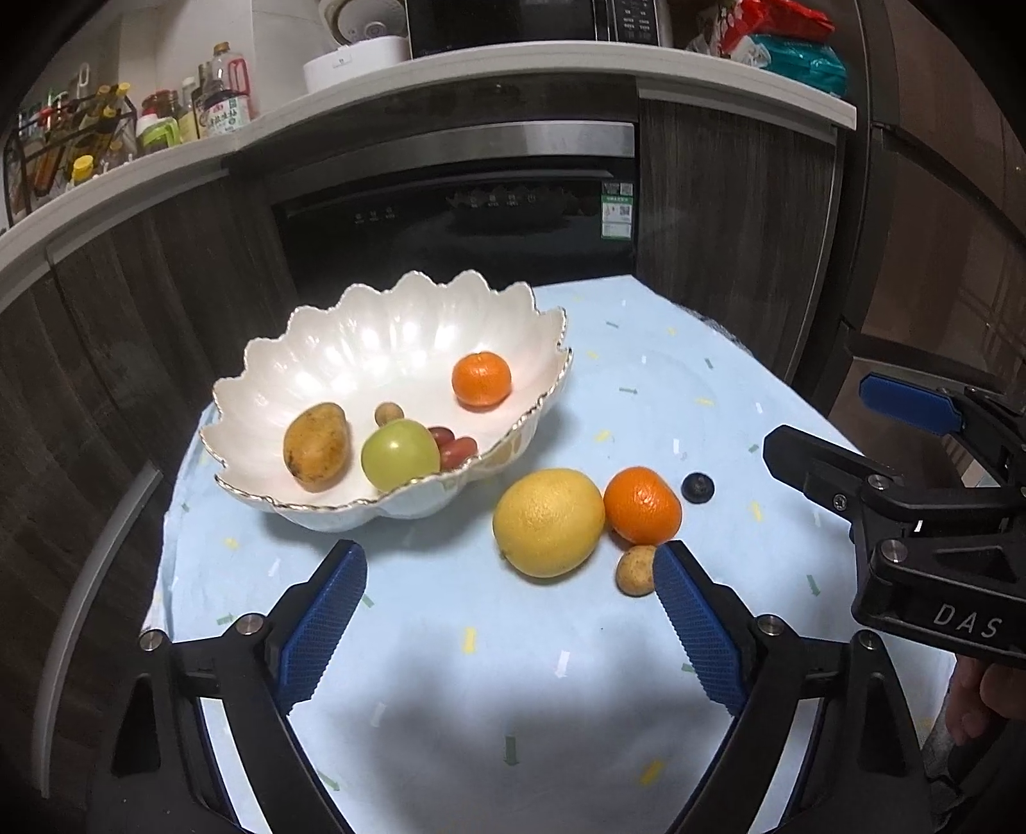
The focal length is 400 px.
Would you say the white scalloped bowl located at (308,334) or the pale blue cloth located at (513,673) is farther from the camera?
the white scalloped bowl
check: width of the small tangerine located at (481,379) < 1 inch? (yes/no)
no
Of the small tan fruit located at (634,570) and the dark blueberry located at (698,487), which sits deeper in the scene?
the dark blueberry
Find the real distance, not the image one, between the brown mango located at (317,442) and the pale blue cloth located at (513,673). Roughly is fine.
7 inches
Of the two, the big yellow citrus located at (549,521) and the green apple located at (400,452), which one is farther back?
the green apple
